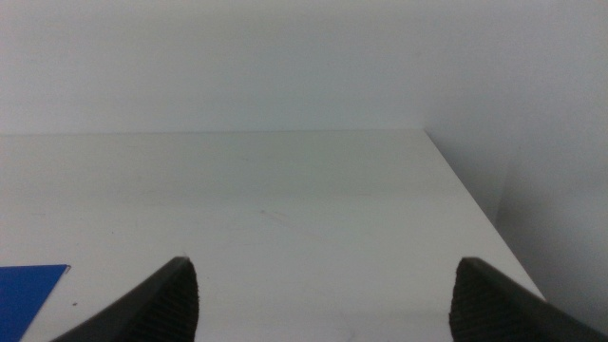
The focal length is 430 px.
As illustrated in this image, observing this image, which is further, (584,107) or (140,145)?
(140,145)

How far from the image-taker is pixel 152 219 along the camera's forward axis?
44.1 cm

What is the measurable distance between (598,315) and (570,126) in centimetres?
23.8

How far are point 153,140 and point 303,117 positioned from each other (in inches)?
8.63

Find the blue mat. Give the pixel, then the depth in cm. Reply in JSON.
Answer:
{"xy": [27, 291], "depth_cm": 35.1}

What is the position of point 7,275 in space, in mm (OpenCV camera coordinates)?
(-254, 90, 367)

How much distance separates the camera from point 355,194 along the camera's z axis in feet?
1.593

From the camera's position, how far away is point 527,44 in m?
0.597

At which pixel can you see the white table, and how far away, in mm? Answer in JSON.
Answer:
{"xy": [284, 209], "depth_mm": 457}

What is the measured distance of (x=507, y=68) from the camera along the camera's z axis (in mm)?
614

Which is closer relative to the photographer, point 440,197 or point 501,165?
point 440,197

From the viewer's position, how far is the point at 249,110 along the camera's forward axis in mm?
626

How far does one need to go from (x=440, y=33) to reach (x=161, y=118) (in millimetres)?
409

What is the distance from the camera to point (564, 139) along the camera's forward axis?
570 mm

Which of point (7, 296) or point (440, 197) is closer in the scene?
point (7, 296)

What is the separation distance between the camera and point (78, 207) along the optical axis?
0.461 m

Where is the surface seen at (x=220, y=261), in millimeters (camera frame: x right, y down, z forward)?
(-74, 81, 382)

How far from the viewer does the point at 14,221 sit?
1.433 feet

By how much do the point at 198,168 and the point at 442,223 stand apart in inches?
11.81
